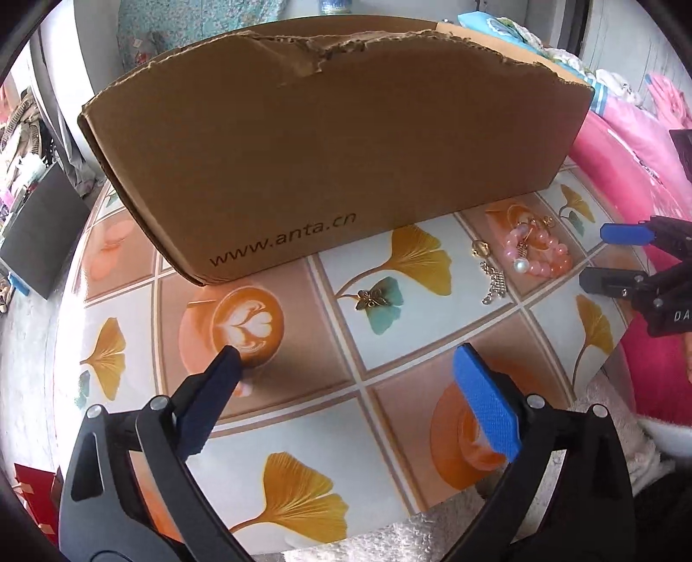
<question>Give the 3D distance separating the spot at pixel (440,188) and the spot at pixel (299,450).</question>
<answer>approximately 149 mm</answer>
<question>What distance separates the spot at pixel (408,270) from the camera?</question>
<answer>approximately 141 mm</answer>
<question>does the spot at pixel (164,399) exceed 40 mm in distance from the camera
Yes or no?</question>
<answer>yes</answer>
<question>Along the viewing direction, how far away is the spot at pixel (440,188)?</question>
<answer>approximately 138 mm</answer>
<question>Need depth of the spot at pixel (529,89) from the camera.</question>
<answer>approximately 88 mm</answer>
<question>i need the depth for the spot at pixel (312,115)</question>
<answer>approximately 78 mm</answer>
<question>Say the depth of the spot at pixel (238,446).</question>
<answer>approximately 92 mm</answer>
